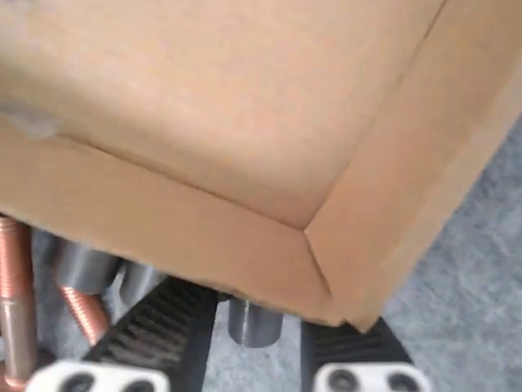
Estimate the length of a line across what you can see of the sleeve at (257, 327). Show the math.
Physical size ≈ 1.8 cm
Opposite edges: (228, 317), (280, 335)
Size in pixels = √((280 − 228)² + (335 − 317)²) = 55 px
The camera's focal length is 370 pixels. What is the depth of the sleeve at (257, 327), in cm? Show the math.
Distance = focal length × physical size / size in pixels = 370 × 1.8 / 55 = 12.1 cm
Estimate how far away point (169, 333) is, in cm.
8.5
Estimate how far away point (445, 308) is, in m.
0.120
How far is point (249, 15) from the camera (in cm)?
9.2
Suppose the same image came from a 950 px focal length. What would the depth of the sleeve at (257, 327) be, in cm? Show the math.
Distance = focal length × physical size / size in pixels = 950 × 1.8 / 55 = 31.1 cm
